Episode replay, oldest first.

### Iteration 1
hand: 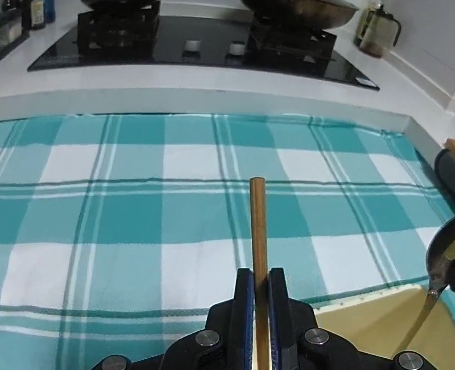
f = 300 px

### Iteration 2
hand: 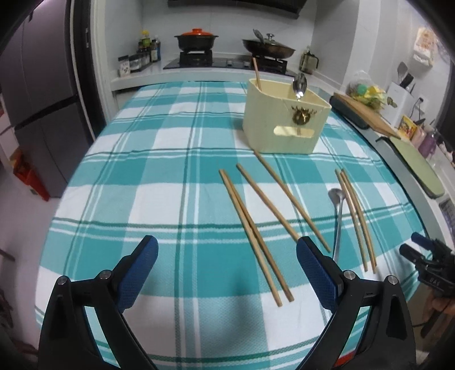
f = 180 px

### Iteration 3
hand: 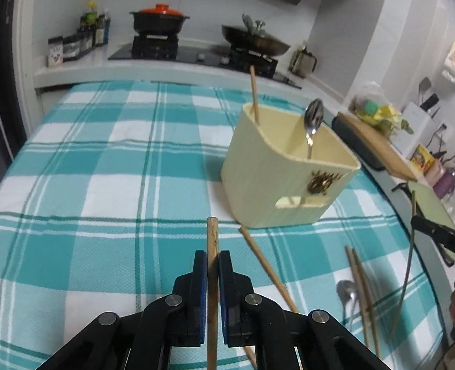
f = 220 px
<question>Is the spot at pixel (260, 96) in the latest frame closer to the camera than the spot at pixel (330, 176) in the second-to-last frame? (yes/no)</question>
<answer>no</answer>
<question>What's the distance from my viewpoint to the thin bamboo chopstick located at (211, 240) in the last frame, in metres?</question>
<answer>0.14</answer>
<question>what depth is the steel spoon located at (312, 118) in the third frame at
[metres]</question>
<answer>0.32</answer>
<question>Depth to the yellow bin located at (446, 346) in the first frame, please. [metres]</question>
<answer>0.14</answer>
